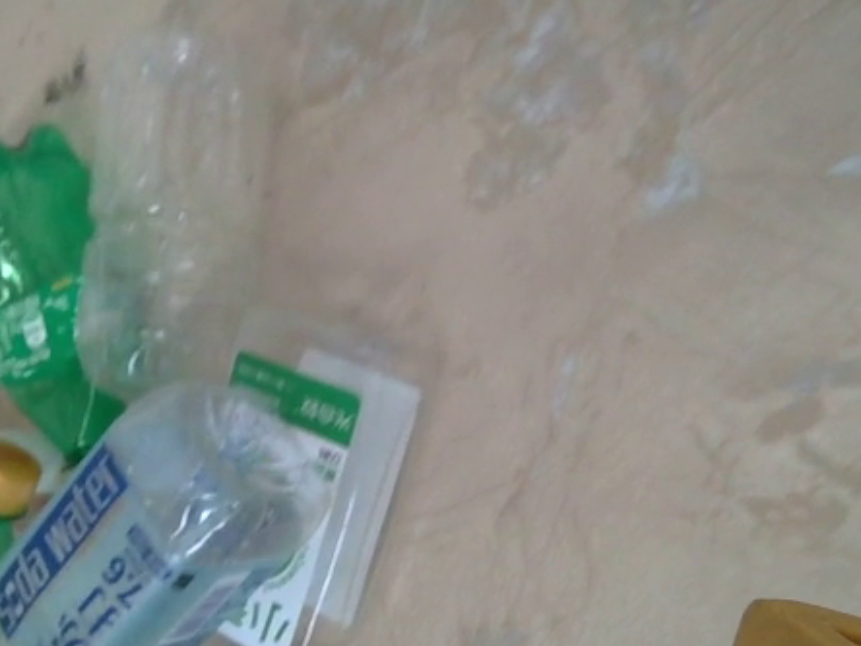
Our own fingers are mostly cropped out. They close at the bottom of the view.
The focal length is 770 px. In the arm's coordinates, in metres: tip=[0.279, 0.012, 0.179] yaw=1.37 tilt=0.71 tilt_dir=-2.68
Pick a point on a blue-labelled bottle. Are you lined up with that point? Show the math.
Blue-labelled bottle: at (136, 579)
Going straight down, the gripper lands at: (602, 500)
Gap right in the picture: about -0.103 m
Gap up in the picture: about -0.017 m
Picture right, in the arm's axes = (cos(yaw), sin(yaw)) = (cos(1.37), sin(1.37)) = (0.199, 0.980)
Picture up, in the arm's axes = (-sin(yaw), cos(yaw)) = (-0.980, 0.199)
Move = gap right * picture right + gap up * picture up = -0.103 * (0.199, 0.980) + (-0.017) * (-0.980, 0.199) = (-0.004, -0.104) m
New position = tip + move = (0.279, 0.012) + (-0.004, -0.104) = (0.275, -0.092) m
Length of the move = sqrt((-0.004)^2 + (-0.104)^2) = 0.104 m
Lined up (within 0.02 m)? 0.104 >= 0.02, so no
